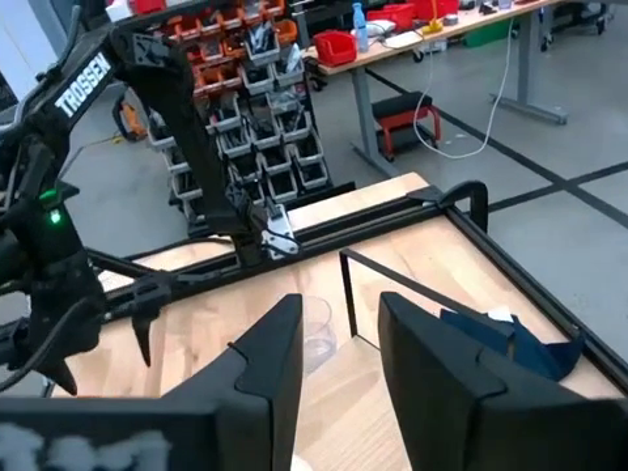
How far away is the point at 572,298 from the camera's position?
1.582 m

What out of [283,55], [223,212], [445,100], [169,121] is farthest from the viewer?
[445,100]

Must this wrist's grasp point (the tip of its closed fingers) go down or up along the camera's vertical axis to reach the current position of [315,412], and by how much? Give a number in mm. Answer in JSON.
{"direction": "down", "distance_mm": 180}

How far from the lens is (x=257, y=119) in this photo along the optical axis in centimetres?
221.8

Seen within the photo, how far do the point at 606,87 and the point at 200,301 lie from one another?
3358 mm

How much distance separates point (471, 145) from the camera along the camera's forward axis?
2733mm

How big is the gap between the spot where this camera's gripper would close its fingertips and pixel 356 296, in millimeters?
573

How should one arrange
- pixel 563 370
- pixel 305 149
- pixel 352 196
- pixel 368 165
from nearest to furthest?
pixel 563 370
pixel 352 196
pixel 305 149
pixel 368 165

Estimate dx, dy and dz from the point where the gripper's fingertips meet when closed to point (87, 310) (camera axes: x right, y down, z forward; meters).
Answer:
(-0.210, 0.048, 0.260)

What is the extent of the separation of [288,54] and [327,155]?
3.425 ft

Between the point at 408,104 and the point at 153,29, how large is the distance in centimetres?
157.7

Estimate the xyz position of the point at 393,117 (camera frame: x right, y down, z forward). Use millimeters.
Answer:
(500, -752, 2715)

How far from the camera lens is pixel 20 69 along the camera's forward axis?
4341mm

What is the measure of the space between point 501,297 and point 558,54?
3.990 metres

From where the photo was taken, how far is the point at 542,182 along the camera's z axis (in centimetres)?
224.0

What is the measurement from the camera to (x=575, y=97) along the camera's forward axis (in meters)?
2.970

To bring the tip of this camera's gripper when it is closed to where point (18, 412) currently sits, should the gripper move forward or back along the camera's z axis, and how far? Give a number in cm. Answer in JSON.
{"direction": "back", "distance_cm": 7.6}

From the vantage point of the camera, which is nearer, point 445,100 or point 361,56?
point 361,56

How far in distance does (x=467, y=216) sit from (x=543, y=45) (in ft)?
13.158

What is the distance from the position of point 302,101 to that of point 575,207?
1.417m

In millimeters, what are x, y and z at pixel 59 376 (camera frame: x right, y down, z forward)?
(-265, 146, 426)

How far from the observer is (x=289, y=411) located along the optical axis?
0.078 m

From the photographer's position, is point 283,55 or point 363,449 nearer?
point 363,449

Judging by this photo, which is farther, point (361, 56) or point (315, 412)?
point (361, 56)

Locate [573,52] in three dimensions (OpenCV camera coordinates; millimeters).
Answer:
(2207, -1554, 3667)

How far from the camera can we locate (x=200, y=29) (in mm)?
1944

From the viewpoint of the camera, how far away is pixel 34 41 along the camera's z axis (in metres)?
4.324
